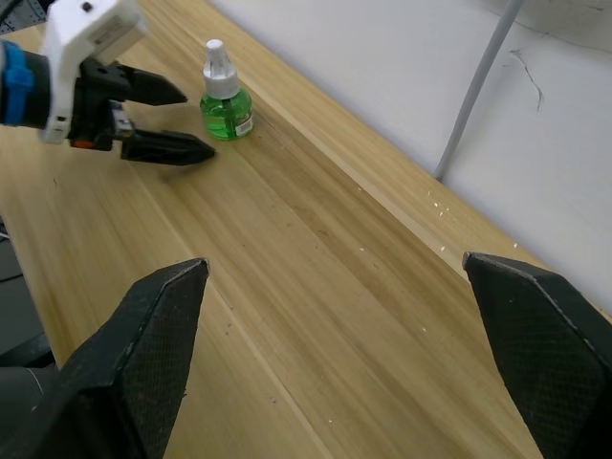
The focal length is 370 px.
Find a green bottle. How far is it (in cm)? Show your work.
Location: (226, 105)
Endpoints: (206, 47), (237, 137)
Apparent span = √((237 - 206)² + (137 - 47)²) = 95 px
Actual span ≈ 8.0 cm
Distance from the camera = focal length · actual span / apparent span = 370 · 8.0 / 95 = 31.2 cm
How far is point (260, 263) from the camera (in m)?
0.275
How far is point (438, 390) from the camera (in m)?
0.228
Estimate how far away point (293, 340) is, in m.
0.244
